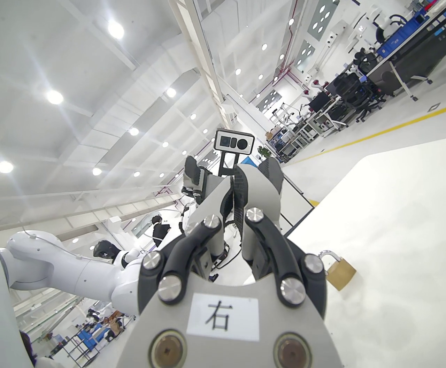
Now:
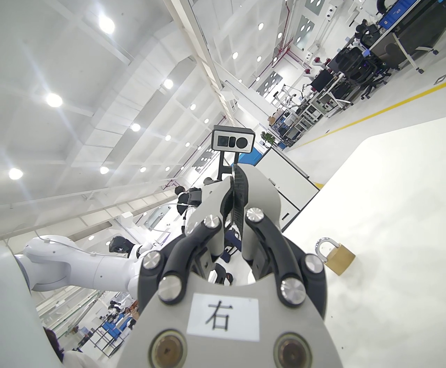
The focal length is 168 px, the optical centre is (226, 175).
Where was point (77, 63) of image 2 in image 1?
[83, 63]
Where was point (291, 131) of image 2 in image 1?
[287, 148]
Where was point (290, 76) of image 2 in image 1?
[289, 95]
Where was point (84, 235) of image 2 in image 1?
[68, 236]
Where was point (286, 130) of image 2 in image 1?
[283, 146]
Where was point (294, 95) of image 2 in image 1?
[292, 114]
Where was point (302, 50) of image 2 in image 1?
[302, 72]
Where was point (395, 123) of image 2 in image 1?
[389, 146]
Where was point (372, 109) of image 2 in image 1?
[366, 132]
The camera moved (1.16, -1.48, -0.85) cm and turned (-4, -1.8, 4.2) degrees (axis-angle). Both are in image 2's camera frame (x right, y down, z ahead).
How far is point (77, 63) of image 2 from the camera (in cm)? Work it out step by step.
In image 1: (83, 63)
Lens distortion: too large to triangulate
Estimated depth ≈ 231.5 cm
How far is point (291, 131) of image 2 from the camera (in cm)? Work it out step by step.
In image 1: (287, 148)
Lens distortion: small
With the camera's turn undone = (287, 148) rotated by (4, 1.8, -4.2) degrees = (291, 131)
Disparity in x = 291 - 291 = 0 px, too small to triangulate
Estimated depth ≈ 599.8 cm
